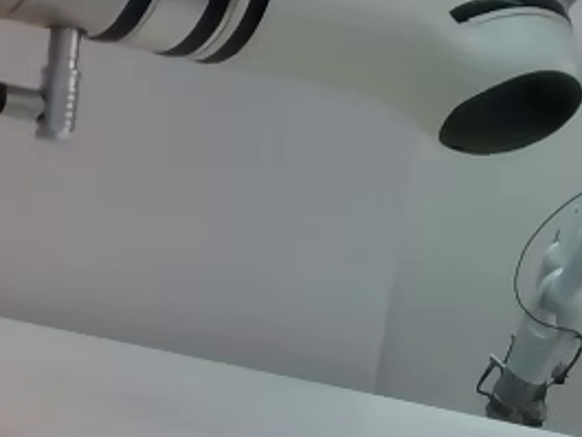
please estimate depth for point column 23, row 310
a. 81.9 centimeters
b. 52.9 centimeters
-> a. 81.9 centimeters
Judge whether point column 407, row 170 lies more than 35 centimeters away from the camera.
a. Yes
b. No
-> a. Yes
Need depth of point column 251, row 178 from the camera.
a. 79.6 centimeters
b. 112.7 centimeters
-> a. 79.6 centimeters
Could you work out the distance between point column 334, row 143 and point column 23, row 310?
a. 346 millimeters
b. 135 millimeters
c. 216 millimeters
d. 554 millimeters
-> c. 216 millimeters
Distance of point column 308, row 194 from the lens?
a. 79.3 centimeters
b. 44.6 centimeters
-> a. 79.3 centimeters
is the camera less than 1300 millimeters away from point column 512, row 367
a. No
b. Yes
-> a. No
